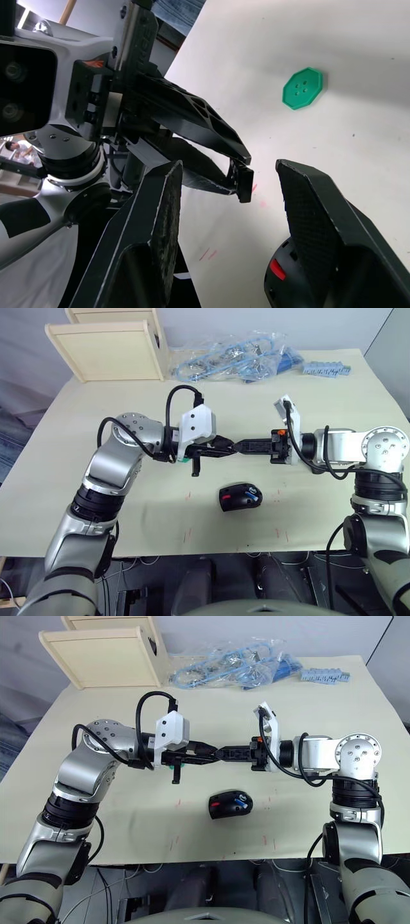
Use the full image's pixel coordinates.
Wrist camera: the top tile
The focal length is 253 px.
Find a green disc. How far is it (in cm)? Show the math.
Position in the image: (302, 87)
Opposite edges: (289, 105), (317, 69)
Size in pixels = sqrt((317 - 289)^2 + (105 - 69)^2) = 46 px
Actual size ≈ 4.5 cm
Depth = focal length * actual size / size in pixels = 253 * 4.5 / 46 = 24.8 cm
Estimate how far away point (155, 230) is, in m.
0.061
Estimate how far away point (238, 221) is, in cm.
27.7
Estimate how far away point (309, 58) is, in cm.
27.7
